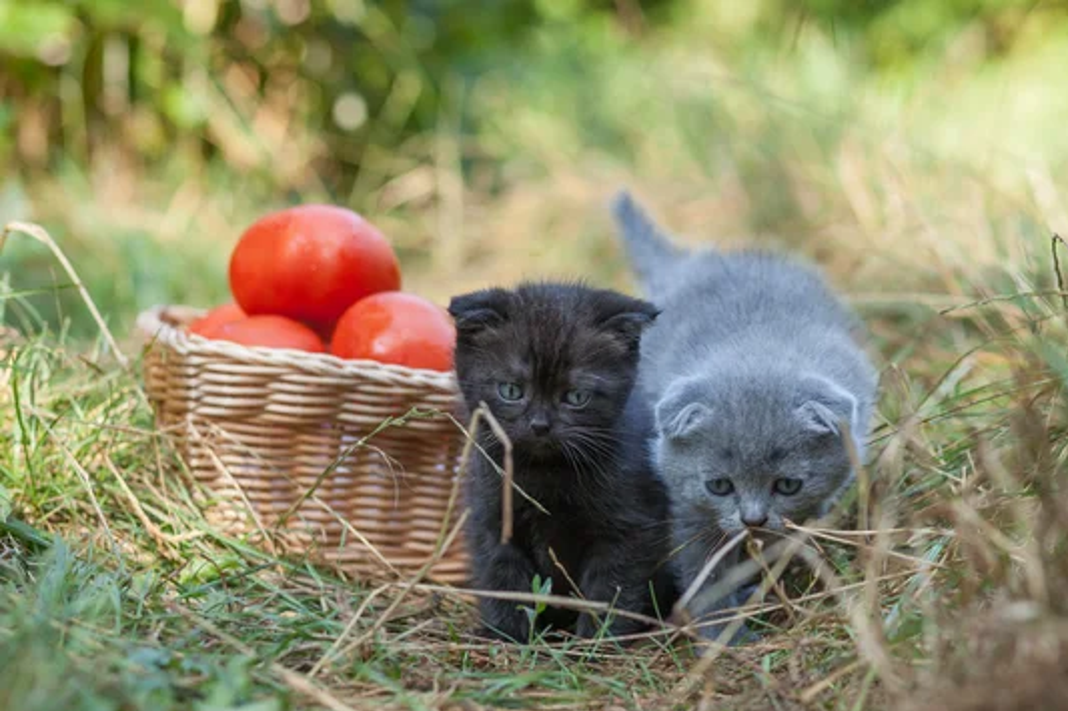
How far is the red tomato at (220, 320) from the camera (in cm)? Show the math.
Endpoints: (190, 332), (239, 307)
True size ≈ 16.1 cm
Apparent size = √((239 − 190)² + (332 − 307)²) = 55 px
Focal length ≈ 1160 px
Depth = focal length × true size / apparent size = 1160 × 16.1 / 55 = 339.6 cm
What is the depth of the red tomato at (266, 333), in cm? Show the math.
Endpoints: (207, 336), (326, 348)
True size ≈ 32.5 cm
Apparent size = √((326 − 207)² + (348 − 336)²) = 120 px
Depth = focal length × true size / apparent size = 1160 × 32.5 / 120 = 314.2 cm
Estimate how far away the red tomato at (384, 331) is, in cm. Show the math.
Endpoints: (337, 322), (454, 338)
True size ≈ 32.4 cm
Apparent size = √((454 − 337)² + (338 − 322)²) = 118 px
Depth = focal length × true size / apparent size = 1160 × 32.4 / 118 = 318.5 cm
